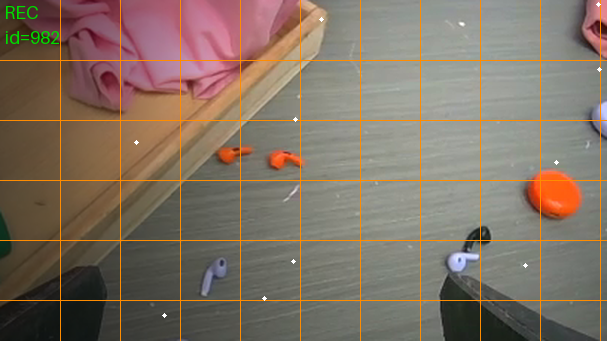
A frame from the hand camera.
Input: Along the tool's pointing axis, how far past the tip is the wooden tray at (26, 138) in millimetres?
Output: 283
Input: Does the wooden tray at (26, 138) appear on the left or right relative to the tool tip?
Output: left
